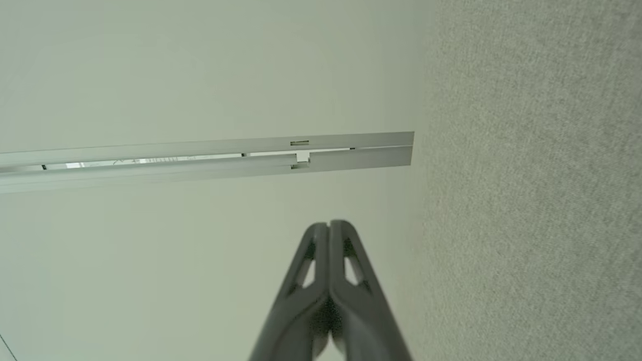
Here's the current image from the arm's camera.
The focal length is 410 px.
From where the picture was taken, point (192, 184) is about 818 mm away.
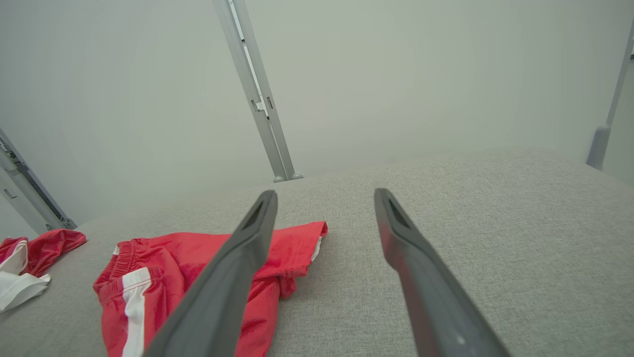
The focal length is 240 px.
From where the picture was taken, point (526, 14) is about 574 mm away.
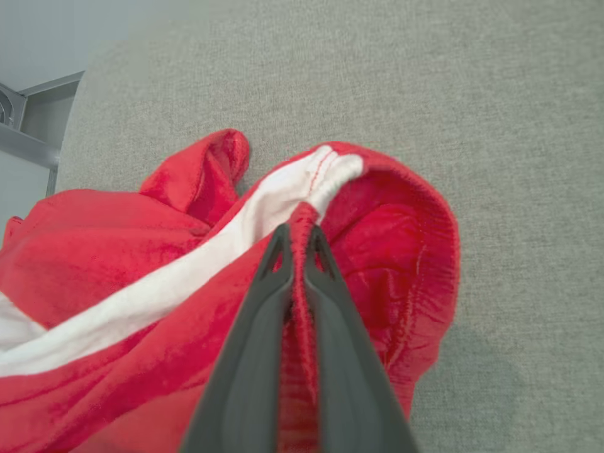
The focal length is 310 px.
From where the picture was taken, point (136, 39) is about 265 mm away.
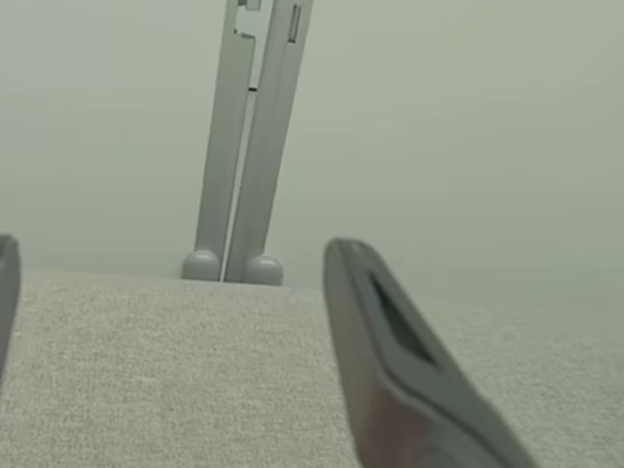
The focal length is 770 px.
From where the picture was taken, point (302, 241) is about 823 mm away.
